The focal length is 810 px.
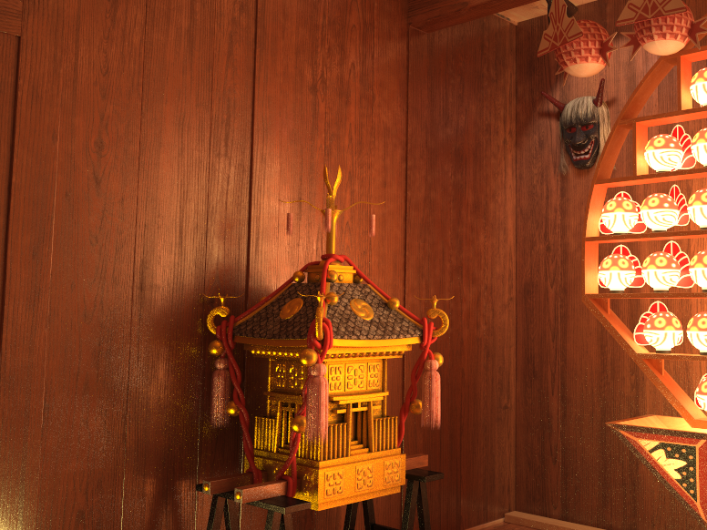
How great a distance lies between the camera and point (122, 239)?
2643 mm

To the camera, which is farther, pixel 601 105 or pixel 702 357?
pixel 601 105

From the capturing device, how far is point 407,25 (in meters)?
3.56

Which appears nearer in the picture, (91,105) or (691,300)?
(91,105)

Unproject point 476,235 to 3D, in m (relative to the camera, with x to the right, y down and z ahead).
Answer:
(0.59, -0.14, 3.84)

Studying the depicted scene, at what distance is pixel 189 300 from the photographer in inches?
110

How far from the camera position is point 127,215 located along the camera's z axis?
2656 millimetres

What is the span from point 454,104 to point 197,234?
152cm

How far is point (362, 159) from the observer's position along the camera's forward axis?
3.35 metres

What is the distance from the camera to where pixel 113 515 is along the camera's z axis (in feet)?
8.54

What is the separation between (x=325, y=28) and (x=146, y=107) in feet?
2.89

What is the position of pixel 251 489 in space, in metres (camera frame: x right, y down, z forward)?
(-0.29, 0.66, 2.44)

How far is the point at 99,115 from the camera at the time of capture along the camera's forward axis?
102 inches

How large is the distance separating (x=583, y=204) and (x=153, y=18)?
2.11 metres

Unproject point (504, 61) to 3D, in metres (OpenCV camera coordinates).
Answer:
(0.77, -1.05, 4.04)

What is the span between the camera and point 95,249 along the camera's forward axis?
2.58m

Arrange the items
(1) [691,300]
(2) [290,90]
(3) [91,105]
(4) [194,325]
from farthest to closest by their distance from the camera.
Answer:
(1) [691,300]
(2) [290,90]
(4) [194,325]
(3) [91,105]

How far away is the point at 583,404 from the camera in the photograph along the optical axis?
372cm

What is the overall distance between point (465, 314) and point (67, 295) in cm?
185

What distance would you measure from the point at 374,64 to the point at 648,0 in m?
1.23

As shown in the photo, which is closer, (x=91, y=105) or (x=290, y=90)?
(x=91, y=105)

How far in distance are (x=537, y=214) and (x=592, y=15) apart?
1.01m

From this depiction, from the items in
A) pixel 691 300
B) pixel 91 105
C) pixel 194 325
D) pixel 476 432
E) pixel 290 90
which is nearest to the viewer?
pixel 91 105
